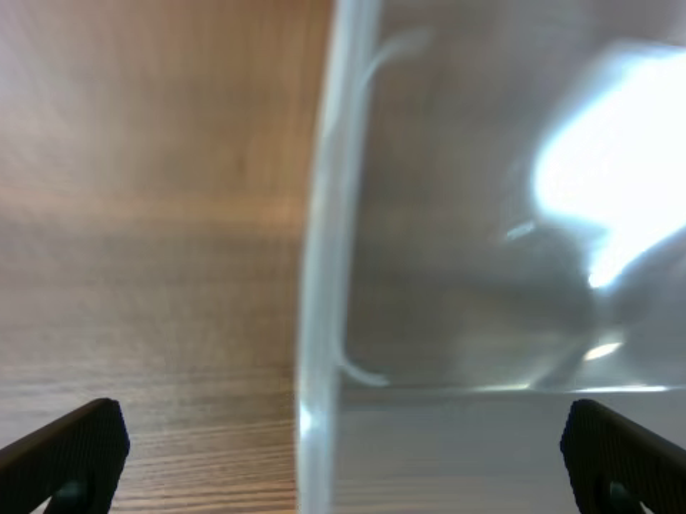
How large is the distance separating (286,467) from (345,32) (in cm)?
18.3

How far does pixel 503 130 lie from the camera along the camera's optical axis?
184 millimetres

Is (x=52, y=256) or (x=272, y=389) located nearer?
(x=52, y=256)

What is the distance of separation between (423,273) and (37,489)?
0.151m

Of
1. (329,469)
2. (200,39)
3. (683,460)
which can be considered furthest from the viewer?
(329,469)

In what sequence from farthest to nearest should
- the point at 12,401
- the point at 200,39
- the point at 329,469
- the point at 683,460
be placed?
the point at 329,469
the point at 12,401
the point at 200,39
the point at 683,460

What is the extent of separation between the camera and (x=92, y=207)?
0.166 metres

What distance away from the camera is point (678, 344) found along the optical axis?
231 mm

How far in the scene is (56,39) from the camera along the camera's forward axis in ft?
0.494

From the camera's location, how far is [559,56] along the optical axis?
0.592 ft

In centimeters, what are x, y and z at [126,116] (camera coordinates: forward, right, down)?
(16.0, -7.4, -4.8)

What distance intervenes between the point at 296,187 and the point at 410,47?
0.067m

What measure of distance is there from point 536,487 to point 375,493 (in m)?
0.088

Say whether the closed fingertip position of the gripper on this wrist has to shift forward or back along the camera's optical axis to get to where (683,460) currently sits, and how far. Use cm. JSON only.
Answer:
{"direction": "back", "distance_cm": 2.9}

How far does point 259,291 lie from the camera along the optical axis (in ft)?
0.606

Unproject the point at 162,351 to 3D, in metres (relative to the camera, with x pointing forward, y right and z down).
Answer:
(0.185, -0.072, 0.038)

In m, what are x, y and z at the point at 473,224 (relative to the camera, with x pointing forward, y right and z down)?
(0.193, 0.055, -0.013)

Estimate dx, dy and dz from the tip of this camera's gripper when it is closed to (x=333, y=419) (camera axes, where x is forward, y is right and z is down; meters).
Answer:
(0.111, -0.004, 0.038)

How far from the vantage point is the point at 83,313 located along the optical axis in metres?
0.175

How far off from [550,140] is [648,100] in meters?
0.046

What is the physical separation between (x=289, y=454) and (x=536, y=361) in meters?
0.123

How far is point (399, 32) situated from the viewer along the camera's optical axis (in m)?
0.168

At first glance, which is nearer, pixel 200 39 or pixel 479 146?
pixel 200 39

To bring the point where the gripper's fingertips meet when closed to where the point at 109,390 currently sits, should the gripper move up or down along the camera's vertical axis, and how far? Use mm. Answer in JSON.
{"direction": "down", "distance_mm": 19}

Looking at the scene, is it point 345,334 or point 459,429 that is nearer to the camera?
point 345,334

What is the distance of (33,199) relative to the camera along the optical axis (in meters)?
0.162

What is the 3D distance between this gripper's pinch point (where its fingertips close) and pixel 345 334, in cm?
10.1
